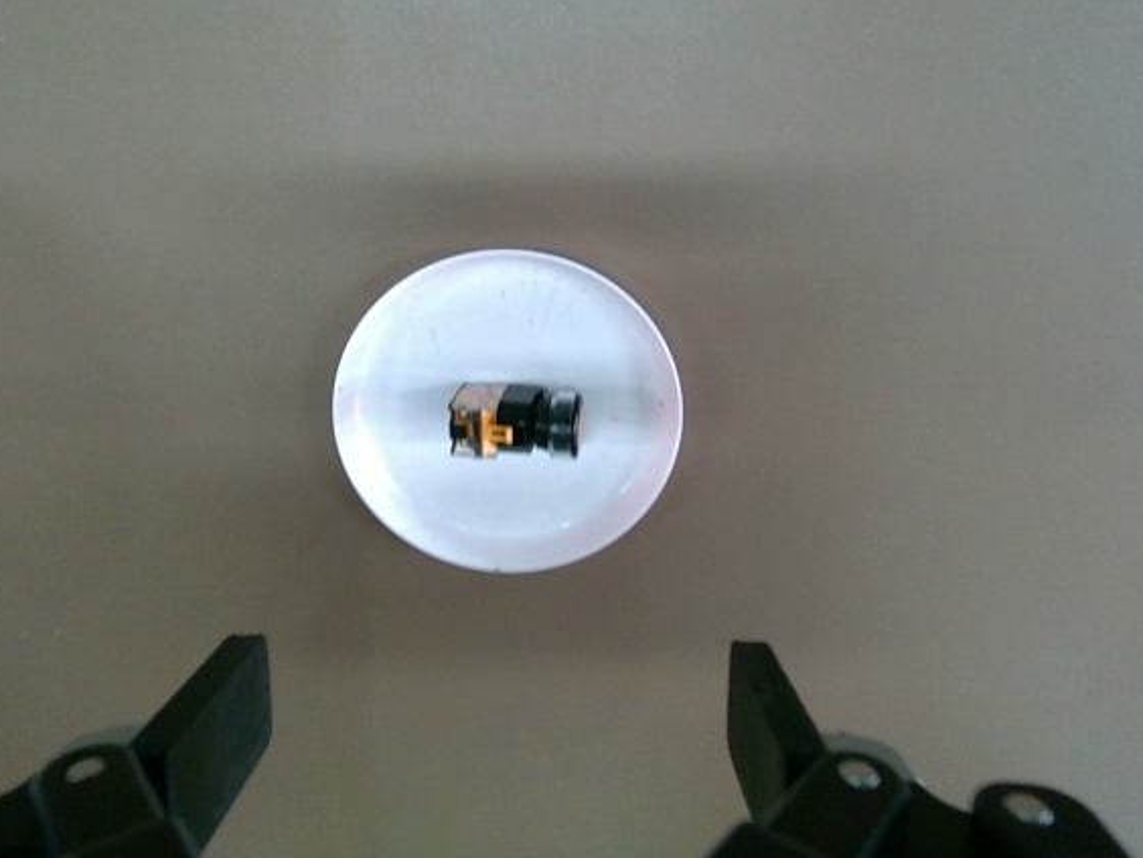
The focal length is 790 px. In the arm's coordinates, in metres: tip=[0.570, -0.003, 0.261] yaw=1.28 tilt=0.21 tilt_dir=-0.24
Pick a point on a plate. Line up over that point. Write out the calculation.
Plate: at (493, 315)
Where the gripper would land: (525, 329)
Gap right in the picture ≈ -0.017 m
Gap up in the picture ≈ 0.008 m
Picture right, in the arm's axes = (cos(yaw), sin(yaw)) = (cos(1.28), sin(1.28)) = (0.287, 0.958)
Picture up, in the arm's axes = (-sin(yaw), cos(yaw)) = (-0.958, 0.287)
Move = gap right × picture right + gap up × picture up = -0.017 × (0.287, 0.958) + 0.008 × (-0.958, 0.287) = (-0.013, -0.014) m
New position = tip + move = (0.570, -0.003) + (-0.013, -0.014) = (0.557, -0.017) m
Distance to move = √((-0.013)² + (-0.014)²) = 0.019 m
Lined up before the move (within 0.02 m)? 0.019 < 0.02, so yes
